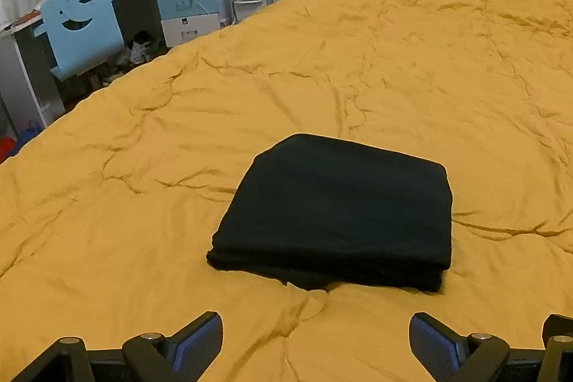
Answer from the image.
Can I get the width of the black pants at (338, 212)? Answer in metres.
0.212 metres

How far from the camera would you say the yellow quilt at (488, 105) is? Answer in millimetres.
603 millimetres

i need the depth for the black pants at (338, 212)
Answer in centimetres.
34.3 centimetres

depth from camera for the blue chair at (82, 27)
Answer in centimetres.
136.8 centimetres

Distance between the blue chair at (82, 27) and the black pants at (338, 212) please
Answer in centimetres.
179.8 centimetres

